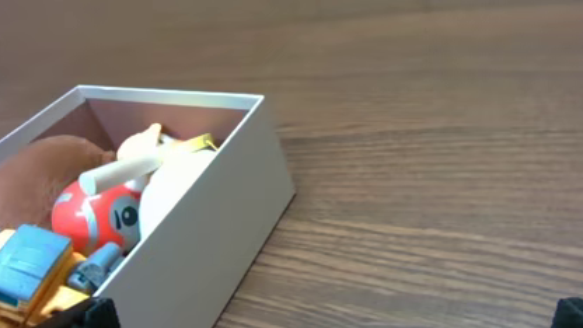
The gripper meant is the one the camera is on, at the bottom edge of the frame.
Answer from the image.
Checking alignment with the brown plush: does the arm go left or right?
left

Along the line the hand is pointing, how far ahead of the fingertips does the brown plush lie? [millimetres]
~192 mm

